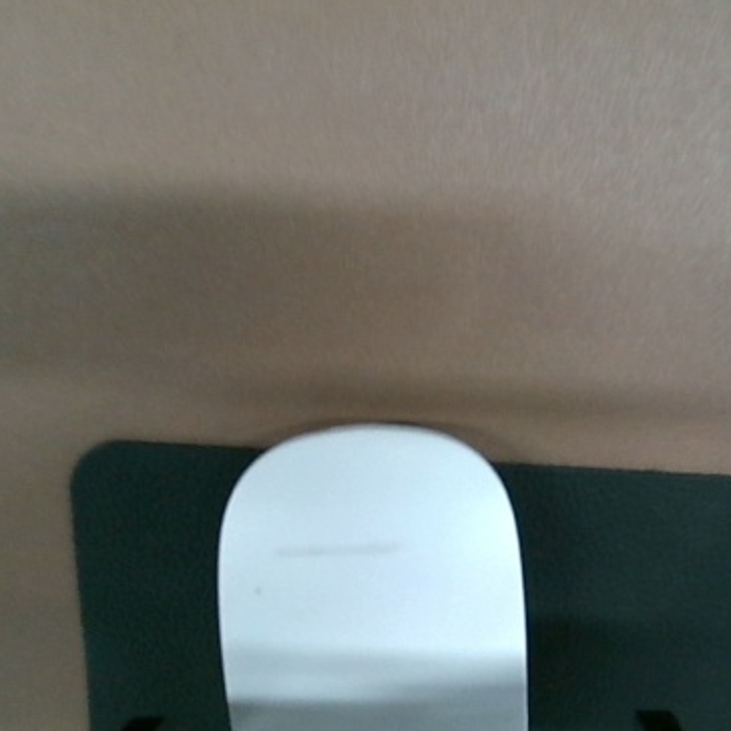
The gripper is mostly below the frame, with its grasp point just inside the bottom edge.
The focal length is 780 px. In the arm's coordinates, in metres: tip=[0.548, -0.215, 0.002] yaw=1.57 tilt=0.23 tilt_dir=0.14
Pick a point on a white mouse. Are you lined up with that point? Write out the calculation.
White mouse: pixel (376, 645)
Spot straight below the gripper: (407, 728)
Error right in the image ≈ -0.005 m
Error up in the image ≈ 0.023 m
Image right, in the arm's axes = (cos(yaw), sin(yaw)) = (cos(1.57), sin(1.57)) = (0.001, 1.000)
Image up, in the arm's axes = (-sin(yaw), cos(yaw)) = (-1.000, 0.001)
Move = error right * image right + error up * image up = -0.005 * (0.001, 1.000) + 0.023 * (-1.000, 0.001) = (-0.023, -0.005) m
New position = tip + move = (0.548, -0.215) + (-0.023, -0.005) = (0.525, -0.220) m
Distance to move = sqrt((-0.023)^2 + (-0.005)^2) = 0.024 m
Lined up (within 0.02 m)? 0.024 >= 0.02, so no
